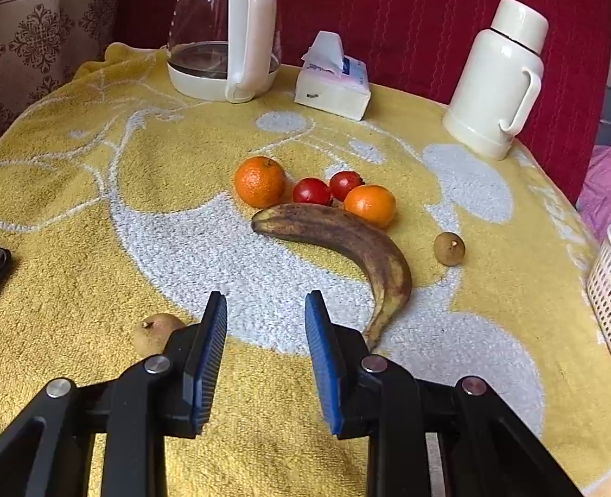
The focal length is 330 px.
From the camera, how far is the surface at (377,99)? Close to 47.3 centimeters.
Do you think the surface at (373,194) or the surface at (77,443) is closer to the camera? That's the surface at (77,443).
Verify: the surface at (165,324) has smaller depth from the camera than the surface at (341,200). Yes.
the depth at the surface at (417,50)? It's roughly 79.6 centimeters from the lens.
